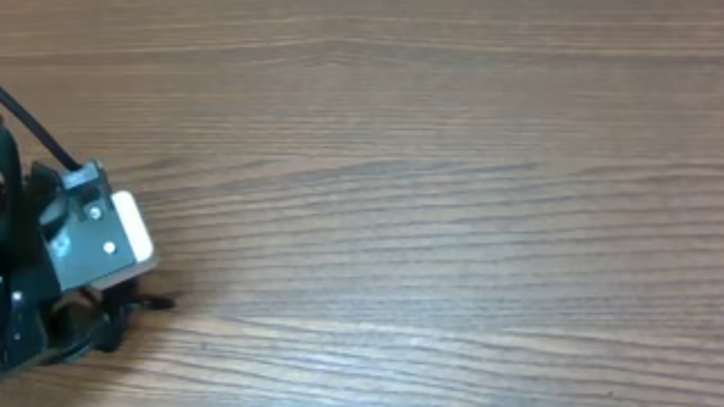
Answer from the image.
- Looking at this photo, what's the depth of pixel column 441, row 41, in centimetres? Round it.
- Its depth is about 58 centimetres.
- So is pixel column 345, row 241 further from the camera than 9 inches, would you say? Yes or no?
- yes
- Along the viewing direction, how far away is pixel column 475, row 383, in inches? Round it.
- Approximately 19 inches.
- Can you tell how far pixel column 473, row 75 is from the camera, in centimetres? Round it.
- It's 57 centimetres away.
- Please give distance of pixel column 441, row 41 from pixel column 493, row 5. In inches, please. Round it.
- About 2 inches apart.
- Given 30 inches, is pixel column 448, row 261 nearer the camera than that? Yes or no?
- yes
